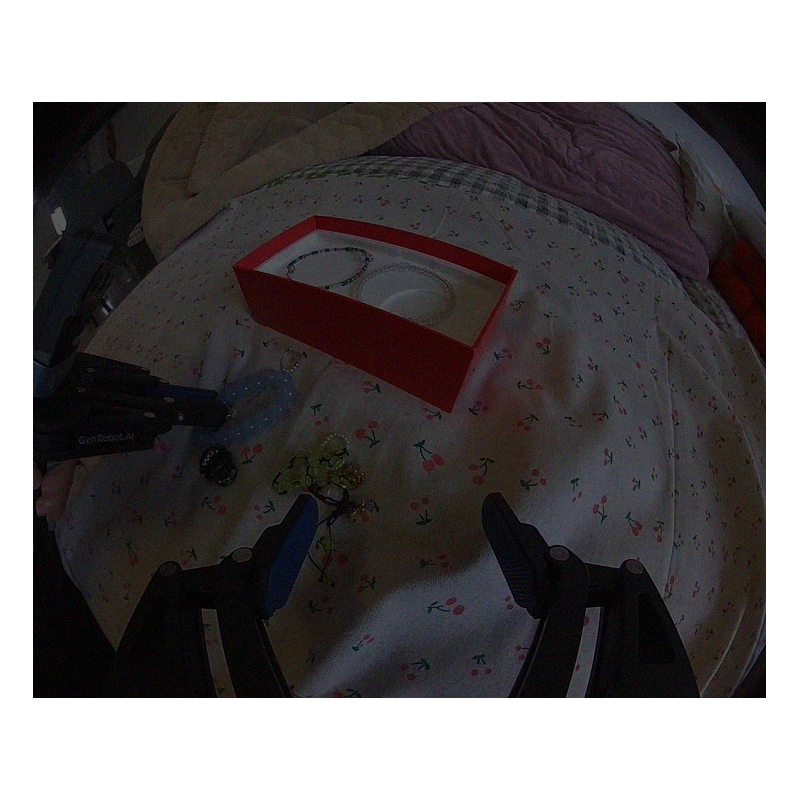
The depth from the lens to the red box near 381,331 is 5in.
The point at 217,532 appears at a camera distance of 5in.
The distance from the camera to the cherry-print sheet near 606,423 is 6in.
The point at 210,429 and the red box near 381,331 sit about 5in from each other.
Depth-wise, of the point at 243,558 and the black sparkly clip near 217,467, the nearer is the point at 243,558.
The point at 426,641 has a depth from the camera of 4in.
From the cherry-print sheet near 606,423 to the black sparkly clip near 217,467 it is 9in.
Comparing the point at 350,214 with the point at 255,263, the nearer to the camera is the point at 255,263.
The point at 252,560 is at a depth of 3in.
